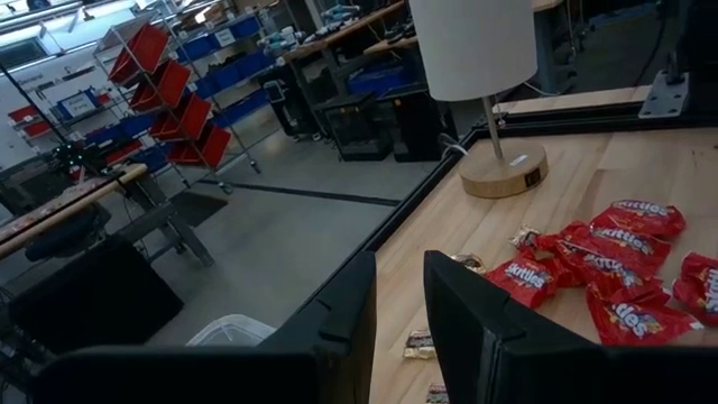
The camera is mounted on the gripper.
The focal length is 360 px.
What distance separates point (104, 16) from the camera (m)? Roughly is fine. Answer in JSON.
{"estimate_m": 4.6}

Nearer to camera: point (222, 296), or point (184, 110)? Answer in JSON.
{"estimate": "point (222, 296)"}

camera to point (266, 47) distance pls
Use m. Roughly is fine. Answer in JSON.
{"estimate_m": 3.6}

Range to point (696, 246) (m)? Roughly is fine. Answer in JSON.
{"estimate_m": 0.4}

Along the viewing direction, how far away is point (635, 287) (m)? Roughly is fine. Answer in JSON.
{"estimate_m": 0.3}

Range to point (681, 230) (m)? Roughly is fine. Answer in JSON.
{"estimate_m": 0.4}

